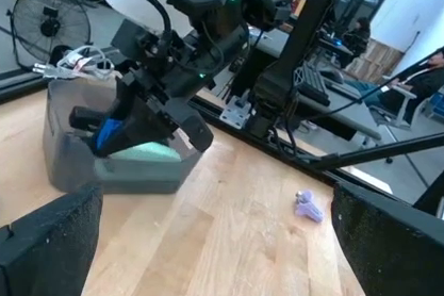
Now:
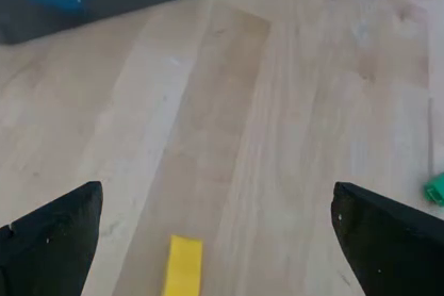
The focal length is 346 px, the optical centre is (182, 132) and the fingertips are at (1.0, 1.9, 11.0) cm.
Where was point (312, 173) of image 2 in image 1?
out of view
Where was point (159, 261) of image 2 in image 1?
out of view
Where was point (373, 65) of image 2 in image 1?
[274, 253]
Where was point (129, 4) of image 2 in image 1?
[136, 190]
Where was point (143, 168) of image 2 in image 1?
[132, 275]
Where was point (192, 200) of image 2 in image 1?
out of view
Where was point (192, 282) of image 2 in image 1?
out of view
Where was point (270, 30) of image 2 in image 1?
[214, 221]
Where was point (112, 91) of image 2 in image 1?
[119, 231]
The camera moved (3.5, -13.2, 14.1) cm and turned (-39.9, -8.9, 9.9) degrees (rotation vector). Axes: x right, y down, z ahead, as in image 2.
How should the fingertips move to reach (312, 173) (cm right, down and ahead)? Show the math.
In image 1: out of view, so can't triangulate
Depth by eye ≈ 23.4 cm
Right of the camera = (x − centre x) × depth / focal length = (312 − 182) × 23.4 / 346 = 8.8 cm
Down from the camera = (y − centre y) × depth / focal length = (173 − 132) × 23.4 / 346 = 2.8 cm
From the fingertips = (right, down, depth) − fingertips = (8.8, 2.8, 23.4) − (1.0, 1.9, 11.0) = (7.8, 0.9, 12.4) cm
Would closing now pinch that exact spot? no
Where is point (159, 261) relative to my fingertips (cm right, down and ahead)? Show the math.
In image 1: out of view, so can't triangulate
Depth by eye ≈ 19.8 cm
Right of the camera = (x − centre x) × depth / focal length = (159 − 182) × 19.8 / 346 = -1.3 cm
Down from the camera = (y − centre y) × depth / focal length = (261 − 132) × 19.8 / 346 = 7.4 cm
From the fingertips = (right, down, depth) − fingertips = (-1.3, 7.4, 19.8) − (1.0, 1.9, 11.0) = (-2.3, 5.5, 8.8) cm
Would closing now pinch that exact spot? no
